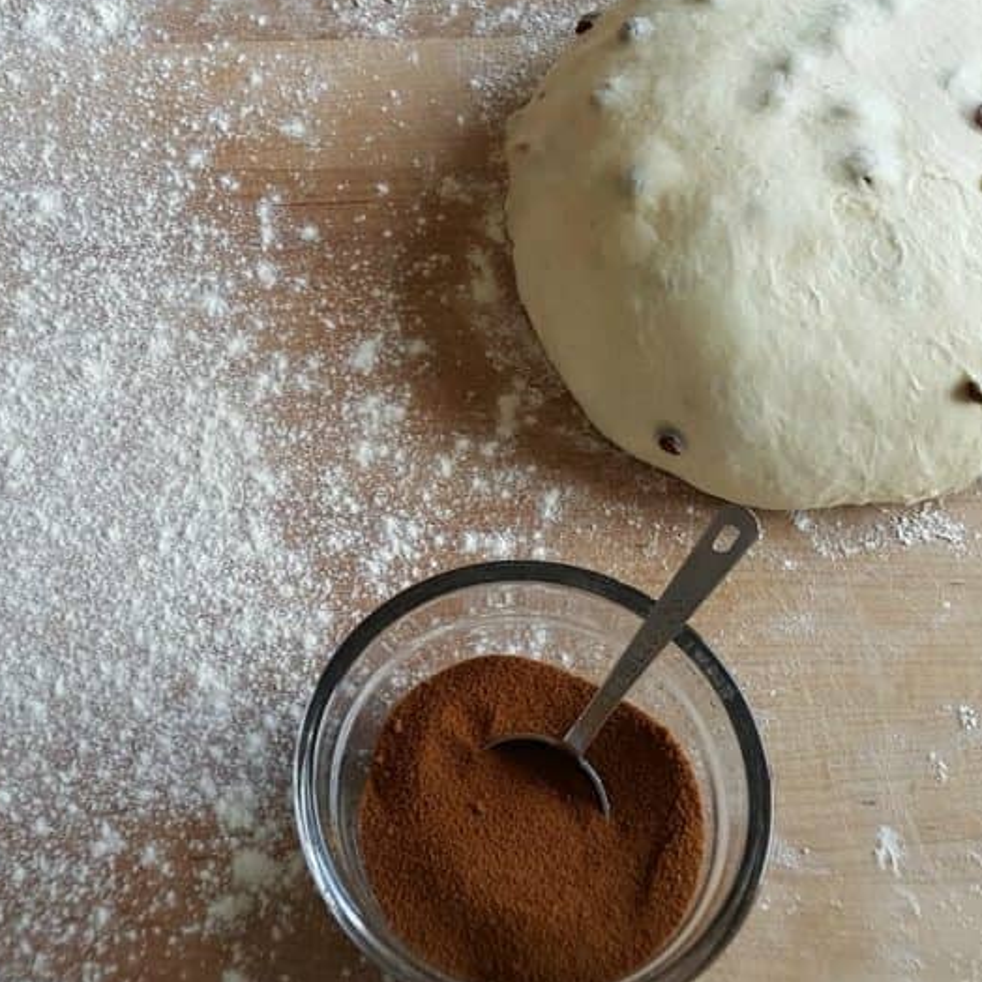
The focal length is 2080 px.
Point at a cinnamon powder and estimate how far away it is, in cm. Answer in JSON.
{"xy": [525, 833], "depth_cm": 59.9}
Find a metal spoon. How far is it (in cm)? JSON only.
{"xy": [651, 639], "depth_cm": 58.1}
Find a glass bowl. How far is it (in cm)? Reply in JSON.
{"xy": [587, 651], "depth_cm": 65.0}
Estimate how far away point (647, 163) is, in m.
0.654
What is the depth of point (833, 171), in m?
0.643
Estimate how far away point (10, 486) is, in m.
0.691
